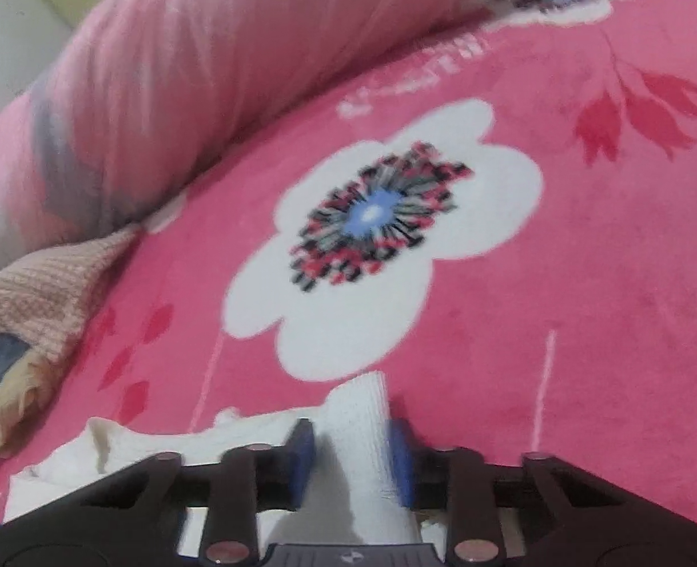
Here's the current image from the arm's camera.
Compare point <430, 367> with point <24, 86>: which one is closer to the camera?
[A] point <24, 86>
[B] point <430, 367>
=> B
Compare point <385, 94> with point <470, 434>: which one is closer to the camera?
[A] point <385, 94>
[B] point <470, 434>
=> B
Compare point <341, 161> with the pink blanket seen at <613, 289>: which one is closer to the camera?
[A] the pink blanket seen at <613, 289>
[B] point <341, 161>
=> A
Compare point <8, 157> with point <237, 317>: which one is closer to the camera?
[A] point <237, 317>
[B] point <8, 157>
=> A
Work out how far point <385, 94> is from the pink blanket seen at <613, 289>.
[A] 325 centimeters
[B] 71 centimeters
[C] 152 centimeters
[D] 33 centimeters
=> D
Find the real distance, not the image one, between point <24, 86> and point <237, 317>.
[A] 98 centimeters
[B] 365 centimeters
[C] 706 centimeters
[D] 189 centimeters
=> D
If I drew a straight line from point <470, 434> to point <341, 161>, how long would it be?
[A] 54 centimeters
[B] 108 centimeters
[C] 27 centimeters
[D] 213 centimeters
=> C
